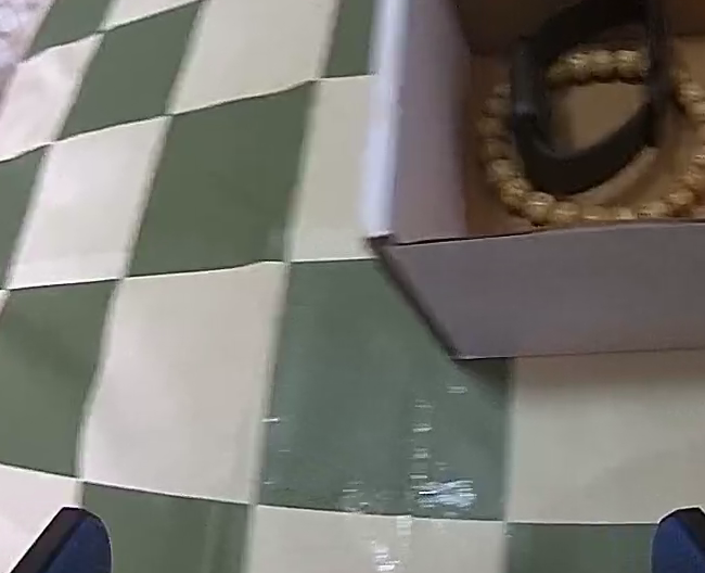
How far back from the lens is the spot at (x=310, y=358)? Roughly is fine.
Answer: About 21 cm.
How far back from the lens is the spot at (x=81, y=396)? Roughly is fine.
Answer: About 23 cm.
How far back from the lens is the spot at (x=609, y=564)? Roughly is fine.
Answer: About 15 cm.
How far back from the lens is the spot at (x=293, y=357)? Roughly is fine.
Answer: About 21 cm.
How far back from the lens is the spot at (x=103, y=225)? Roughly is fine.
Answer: About 27 cm.
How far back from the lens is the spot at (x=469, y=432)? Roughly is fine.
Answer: About 18 cm.
